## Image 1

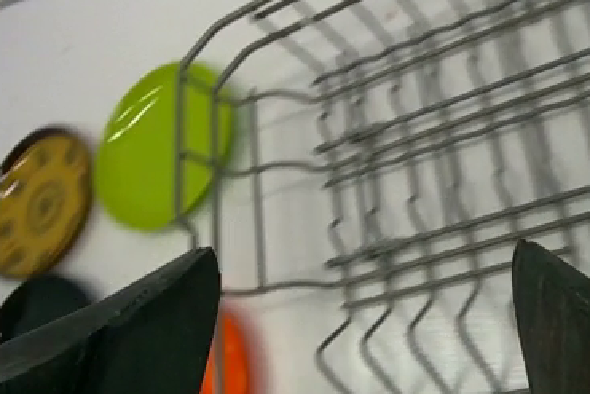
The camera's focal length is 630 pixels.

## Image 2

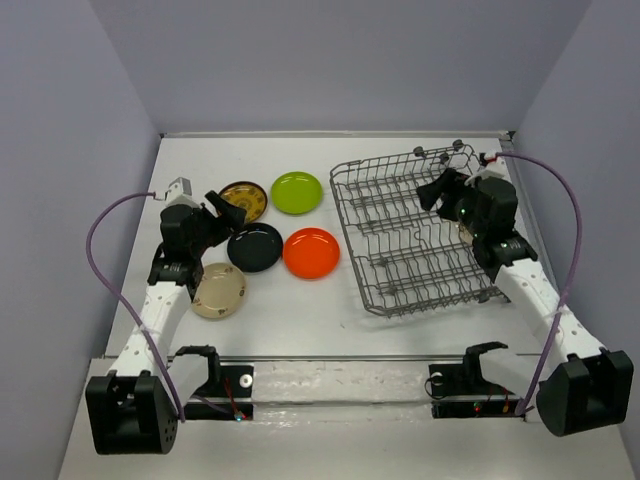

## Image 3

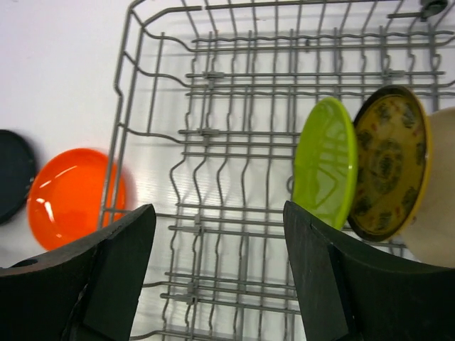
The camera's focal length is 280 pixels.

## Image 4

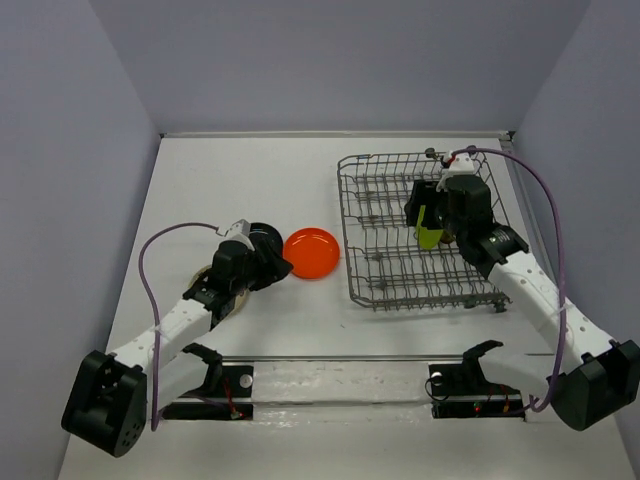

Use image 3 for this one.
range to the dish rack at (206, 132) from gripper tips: 9.5 inches
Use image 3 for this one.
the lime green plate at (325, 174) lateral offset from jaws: 3.8 inches right
